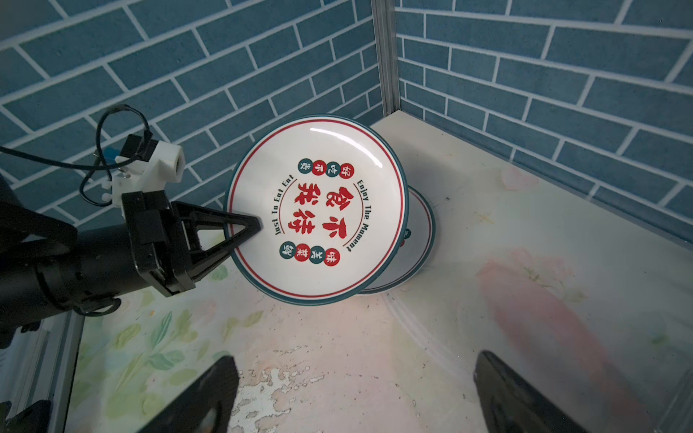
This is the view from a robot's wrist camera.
Check whether the plate at (318, 179) sits less than 0.1 metres away from the jaw tips. Answer: no
